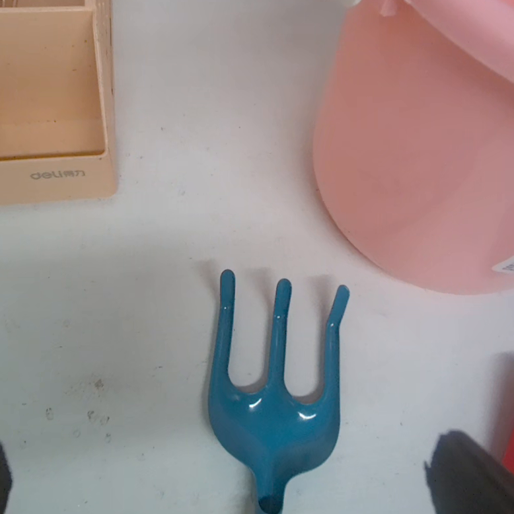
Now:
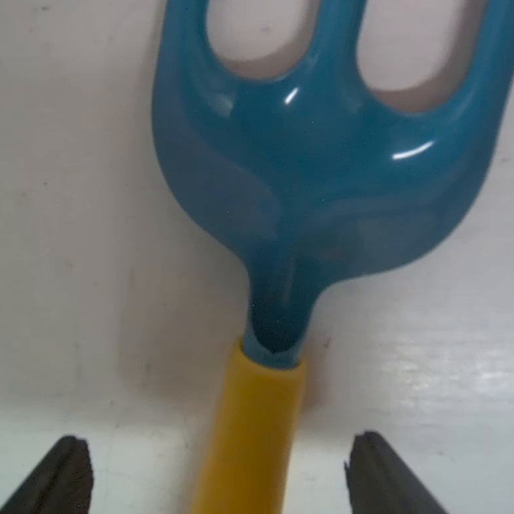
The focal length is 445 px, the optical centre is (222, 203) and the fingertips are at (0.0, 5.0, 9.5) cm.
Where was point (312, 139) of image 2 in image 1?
[273, 416]
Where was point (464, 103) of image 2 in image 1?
[325, 399]
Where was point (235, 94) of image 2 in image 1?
[241, 398]
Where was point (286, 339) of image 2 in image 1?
[276, 508]
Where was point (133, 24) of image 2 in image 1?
[197, 373]
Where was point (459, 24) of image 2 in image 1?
[317, 370]
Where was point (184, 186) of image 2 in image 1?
[223, 440]
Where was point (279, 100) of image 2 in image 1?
[256, 401]
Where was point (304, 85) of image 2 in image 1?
[266, 395]
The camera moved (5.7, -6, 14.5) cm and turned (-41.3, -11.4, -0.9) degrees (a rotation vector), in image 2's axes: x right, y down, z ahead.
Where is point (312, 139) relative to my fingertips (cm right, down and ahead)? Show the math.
In image 1: (273, 416)
Lens distortion: small, but non-square pixels can throw off triangulation
Depth by eye: about 9.1 cm
Right of the camera = (x - centre x) * depth / focal length = (312 - 222) * 9.1 / 445 = 1.8 cm
Down from the camera = (y - centre y) * depth / focal length = (139 - 203) * 9.1 / 445 = -1.3 cm
From the fingertips = (right, down, depth) - fingertips = (1.8, -1.3, 9.1) - (0.0, 5.0, 9.5) = (1.8, -6.3, -0.4) cm
Would closing now pinch that exact spot? no
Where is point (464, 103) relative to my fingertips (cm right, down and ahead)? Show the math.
In image 1: (325, 399)
Lens distortion: small, but non-square pixels can throw off triangulation
Depth by eye: about 8.8 cm
Right of the camera = (x - centre x) * depth / focal length = (464 - 222) * 8.8 / 445 = 4.8 cm
Down from the camera = (y - centre y) * depth / focal length = (103 - 203) * 8.8 / 445 = -2.0 cm
From the fingertips = (right, down, depth) - fingertips = (4.8, -2.0, 8.8) - (0.0, 5.0, 9.5) = (4.8, -7.0, -0.7) cm
Would closing now pinch that exact spot? no
